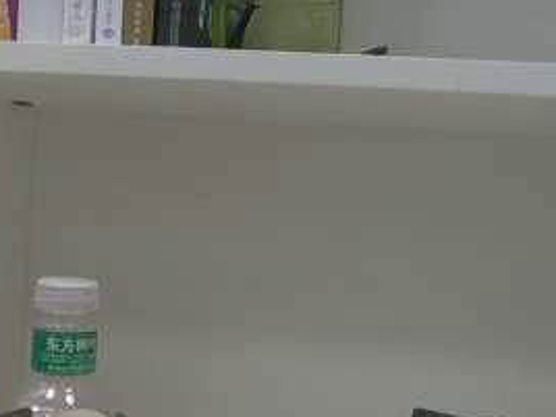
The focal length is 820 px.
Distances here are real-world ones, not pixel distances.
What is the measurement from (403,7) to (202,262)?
0.272 meters

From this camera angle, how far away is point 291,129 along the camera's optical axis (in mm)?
702

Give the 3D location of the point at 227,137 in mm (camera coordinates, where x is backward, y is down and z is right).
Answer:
(-703, -60, -45)

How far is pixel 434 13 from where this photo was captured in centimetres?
70.0

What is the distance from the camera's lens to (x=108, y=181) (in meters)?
0.705

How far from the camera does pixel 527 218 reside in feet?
2.296

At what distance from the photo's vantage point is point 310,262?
70.3 centimetres

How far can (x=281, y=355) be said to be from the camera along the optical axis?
705 millimetres

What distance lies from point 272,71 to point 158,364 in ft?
1.121

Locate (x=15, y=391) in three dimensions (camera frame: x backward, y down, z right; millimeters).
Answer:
(-695, 162, -232)

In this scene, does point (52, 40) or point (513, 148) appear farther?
point (513, 148)

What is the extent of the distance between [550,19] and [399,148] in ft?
0.519

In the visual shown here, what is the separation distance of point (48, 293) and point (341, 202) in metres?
0.294

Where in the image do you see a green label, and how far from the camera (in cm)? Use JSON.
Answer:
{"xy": [65, 351], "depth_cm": 48.4}

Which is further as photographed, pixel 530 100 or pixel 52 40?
pixel 52 40

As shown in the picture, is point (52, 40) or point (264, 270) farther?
point (264, 270)

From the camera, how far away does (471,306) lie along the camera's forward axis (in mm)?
702

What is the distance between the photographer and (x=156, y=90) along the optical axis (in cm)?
52.8
